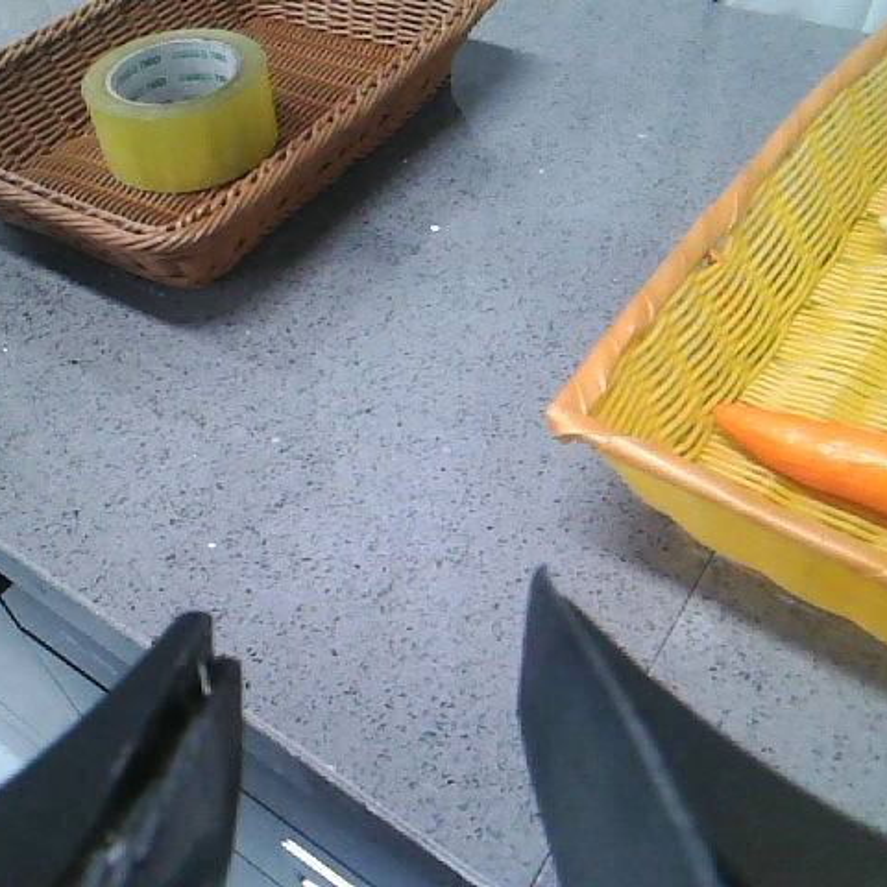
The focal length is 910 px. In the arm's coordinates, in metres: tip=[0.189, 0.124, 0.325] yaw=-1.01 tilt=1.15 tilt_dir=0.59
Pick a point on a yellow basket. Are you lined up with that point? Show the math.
Yellow basket: pixel (782, 305)
Where the gripper would land if lowered straight down: below the image
Error right in the image ≈ 0.183 m
Error up in the image ≈ 0.288 m
Image right, in the arm's axes = (cos(yaw), sin(yaw)) = (cos(-1.01), sin(-1.01)) = (0.532, -0.847)
Image up, in the arm's axes = (-sin(yaw), cos(yaw)) = (0.847, 0.532)
Move = error right × image right + error up × image up = 0.183 × (0.532, -0.847) + 0.288 × (0.847, 0.532) = (0.341, -0.002) m
New position = tip + move = (0.189, 0.124) + (0.341, -0.002) = (0.530, 0.122) m
Distance to move = √(0.341² + (-0.002)²) = 0.341 m
Lined up (within 0.02 m)? 0.341 ≥ 0.02, so no
